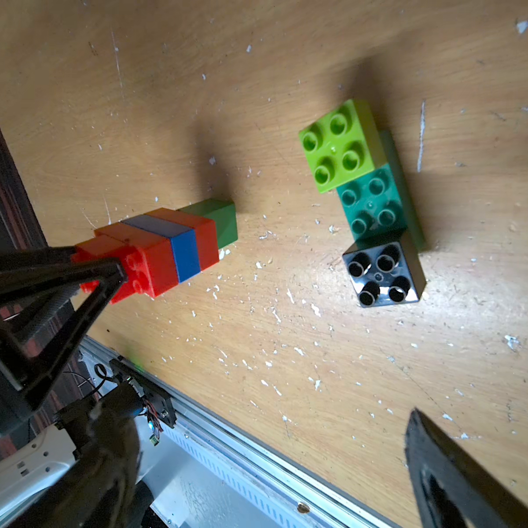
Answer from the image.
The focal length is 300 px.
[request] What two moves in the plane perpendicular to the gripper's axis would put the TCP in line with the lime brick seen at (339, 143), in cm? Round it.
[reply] You'd move 3 cm to the right and 7 cm up.
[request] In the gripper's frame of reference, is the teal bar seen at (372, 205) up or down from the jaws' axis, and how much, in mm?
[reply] The up/down offset of the teal bar seen at (372, 205) from the tool axis, in the gripper's own frame, is 42 mm up.
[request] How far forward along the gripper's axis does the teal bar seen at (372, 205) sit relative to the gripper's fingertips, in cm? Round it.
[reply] That'd be 9 cm.
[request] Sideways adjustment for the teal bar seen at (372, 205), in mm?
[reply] My estimate is 56 mm to the right.
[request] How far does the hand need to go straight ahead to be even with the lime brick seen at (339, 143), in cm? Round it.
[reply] 9 cm from the fingertips.
